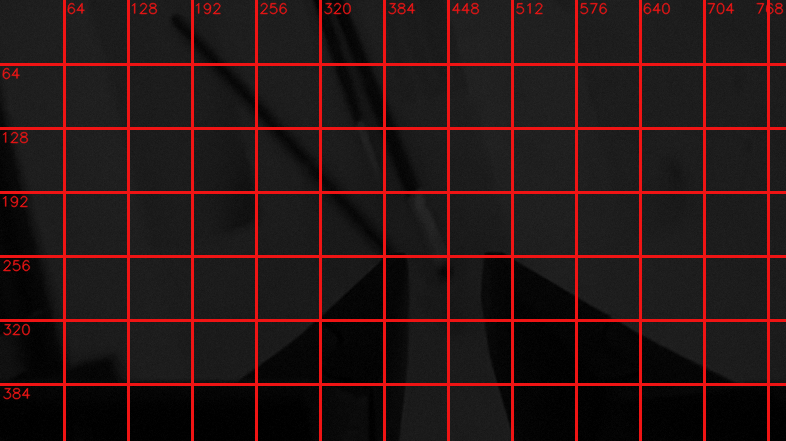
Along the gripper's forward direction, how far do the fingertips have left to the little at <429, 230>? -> 10.1cm
